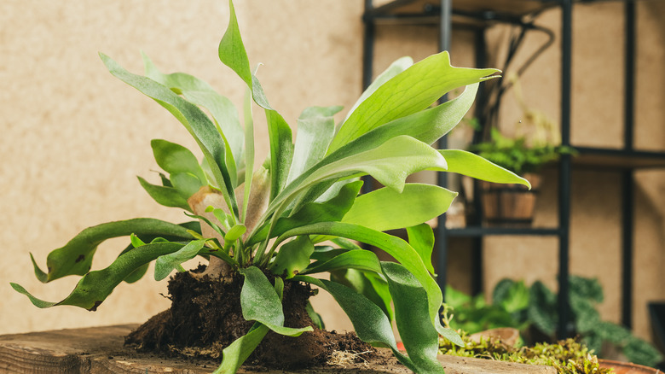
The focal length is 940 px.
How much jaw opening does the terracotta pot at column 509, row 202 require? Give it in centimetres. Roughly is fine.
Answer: About 11 cm
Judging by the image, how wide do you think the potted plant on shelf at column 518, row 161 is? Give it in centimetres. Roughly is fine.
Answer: About 23 cm
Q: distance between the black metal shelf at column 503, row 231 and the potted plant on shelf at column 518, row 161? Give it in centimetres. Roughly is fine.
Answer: About 14 cm
